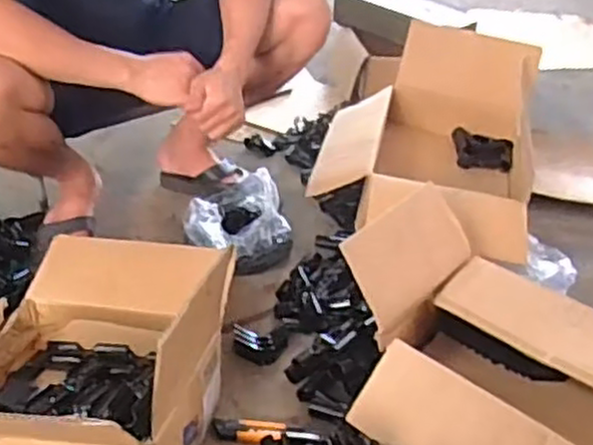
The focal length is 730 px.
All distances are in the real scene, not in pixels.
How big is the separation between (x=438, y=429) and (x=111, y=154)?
1.111 metres

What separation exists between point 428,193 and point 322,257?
0.286 metres

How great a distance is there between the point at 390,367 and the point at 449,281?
0.232 m

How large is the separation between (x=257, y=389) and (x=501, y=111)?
0.808 meters

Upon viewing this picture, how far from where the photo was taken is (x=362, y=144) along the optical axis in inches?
56.66

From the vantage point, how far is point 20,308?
1074mm

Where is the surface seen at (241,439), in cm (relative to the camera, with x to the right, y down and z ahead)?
(-8.0, 31.1, 103.2)

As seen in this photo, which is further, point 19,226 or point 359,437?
point 19,226

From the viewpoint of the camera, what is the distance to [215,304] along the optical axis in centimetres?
99.5

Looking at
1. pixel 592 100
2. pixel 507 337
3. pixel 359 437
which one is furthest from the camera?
pixel 592 100

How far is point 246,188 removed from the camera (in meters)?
1.500

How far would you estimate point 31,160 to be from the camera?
1.235 meters

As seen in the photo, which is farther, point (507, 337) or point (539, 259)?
point (539, 259)

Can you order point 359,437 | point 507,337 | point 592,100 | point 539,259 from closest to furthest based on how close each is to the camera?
point 359,437
point 507,337
point 539,259
point 592,100

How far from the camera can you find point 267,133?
1806 millimetres

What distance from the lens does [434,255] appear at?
1132 mm

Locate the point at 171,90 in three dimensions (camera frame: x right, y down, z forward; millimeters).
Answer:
(-209, -216, 1212)

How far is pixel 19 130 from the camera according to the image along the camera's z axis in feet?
3.759

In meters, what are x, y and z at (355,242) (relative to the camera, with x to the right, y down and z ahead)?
(0.078, 0.030, 1.031)

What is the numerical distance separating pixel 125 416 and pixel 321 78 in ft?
4.813

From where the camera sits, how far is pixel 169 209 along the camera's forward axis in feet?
5.077

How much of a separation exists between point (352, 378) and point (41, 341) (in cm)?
48.0

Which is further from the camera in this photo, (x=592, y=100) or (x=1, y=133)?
(x=592, y=100)
